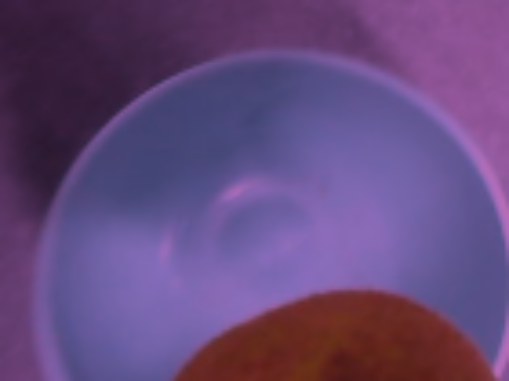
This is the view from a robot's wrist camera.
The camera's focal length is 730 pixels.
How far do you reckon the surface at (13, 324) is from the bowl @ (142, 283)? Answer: 0.046 m
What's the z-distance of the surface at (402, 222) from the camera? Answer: 0.228 m
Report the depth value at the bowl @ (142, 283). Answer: 0.226 m
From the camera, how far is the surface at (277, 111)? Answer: 0.212 m
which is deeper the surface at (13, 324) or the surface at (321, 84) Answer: the surface at (13, 324)
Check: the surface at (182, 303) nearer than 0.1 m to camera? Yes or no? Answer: no
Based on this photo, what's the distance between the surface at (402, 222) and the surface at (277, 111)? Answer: 0.054 m
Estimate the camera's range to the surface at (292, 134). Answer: 0.221 m
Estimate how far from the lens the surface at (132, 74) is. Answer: 0.238 m
